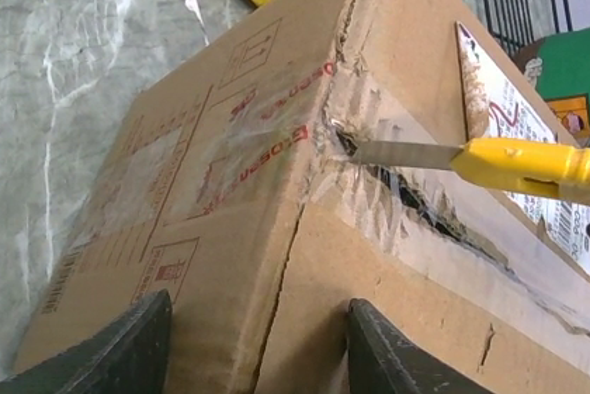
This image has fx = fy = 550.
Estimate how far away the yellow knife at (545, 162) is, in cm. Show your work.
True size ≈ 1.2 cm
Endpoints: (540, 195), (548, 144)
Size in pixels = √((548 - 540)² + (195 - 144)²) = 52 px
Depth = focal length × true size / size in pixels = 550 × 1.2 / 52 = 12.7 cm
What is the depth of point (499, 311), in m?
0.19
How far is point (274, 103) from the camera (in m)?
0.17
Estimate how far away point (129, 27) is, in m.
0.33
